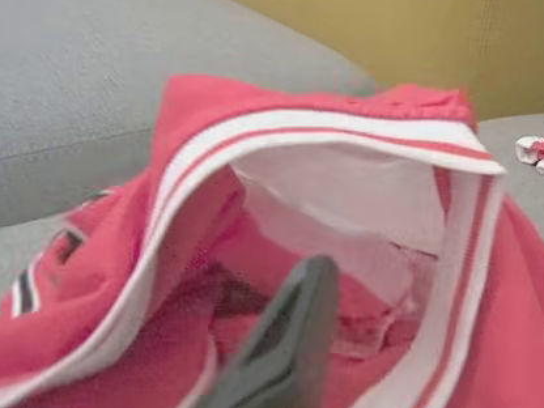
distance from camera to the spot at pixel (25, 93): 0.53 m
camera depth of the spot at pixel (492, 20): 0.64 m
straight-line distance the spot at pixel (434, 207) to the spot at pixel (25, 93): 0.44 m
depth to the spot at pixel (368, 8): 0.76 m
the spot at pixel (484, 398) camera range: 0.14 m
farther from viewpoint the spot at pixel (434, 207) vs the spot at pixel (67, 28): The spot at pixel (67, 28)
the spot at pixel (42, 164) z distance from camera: 0.49 m
